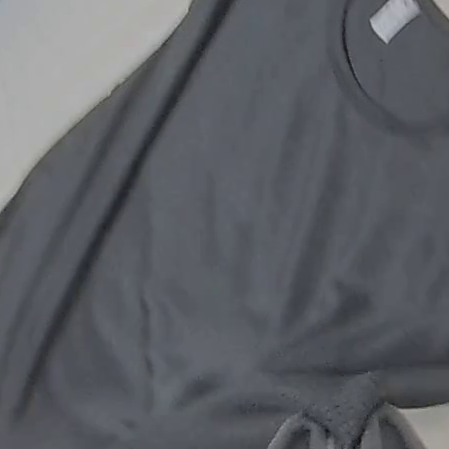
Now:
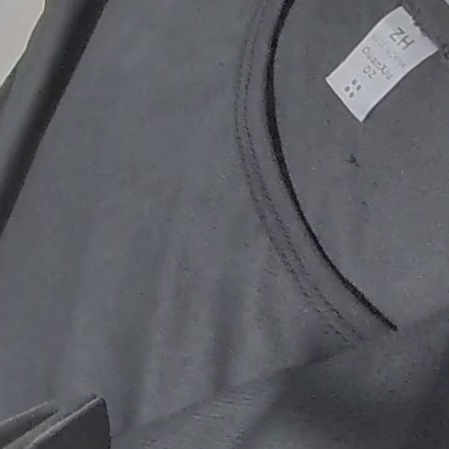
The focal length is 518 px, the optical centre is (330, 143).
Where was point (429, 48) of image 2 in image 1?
[416, 8]
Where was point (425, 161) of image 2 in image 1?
[410, 53]
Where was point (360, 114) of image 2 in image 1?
[385, 39]
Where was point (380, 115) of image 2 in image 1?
[394, 38]
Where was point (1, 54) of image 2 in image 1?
[150, 24]
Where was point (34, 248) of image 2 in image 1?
[195, 123]
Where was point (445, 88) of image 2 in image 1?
[421, 23]
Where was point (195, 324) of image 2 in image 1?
[301, 133]
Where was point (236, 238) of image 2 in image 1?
[324, 93]
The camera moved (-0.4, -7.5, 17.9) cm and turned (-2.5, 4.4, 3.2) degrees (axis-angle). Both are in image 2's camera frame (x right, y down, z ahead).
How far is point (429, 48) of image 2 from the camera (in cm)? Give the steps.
Match in image 1: (416, 8)
Lens distortion: small
Corrected for the turn = (416, 8) rotated by (2.5, -4.4, -3.2) degrees = (368, -19)
Disparity in y = -19 - 48 = -67 px
Pixels from centre = -19 - 143 = -162 px
Depth = (focal length * move down - pixels from centre * move ahead) / disparity = (518 * (-7.5) - (-162) * 17.9) / (-67) = (-3885 - (-2899.8)) / (-67) = -985.2 / (-67) = 14.7 cm
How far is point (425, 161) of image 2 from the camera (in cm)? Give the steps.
Match in image 1: (410, 53)
Lens distortion: small
Corrected for the turn = (410, 53) rotated by (2.5, -4.4, -3.2) degrees = (364, 27)
Disparity in y = 27 - 161 = -134 px
Pixels from centre = 27 - 143 = -116 px
Depth = (focal length * move down - pixels from centre * move ahead) / disparity = (518 * (-7.5) - (-116) * 17.9) / (-134) = (-3885 - (-2076.4)) / (-134) = -1808.6 / (-134) = 13.5 cm
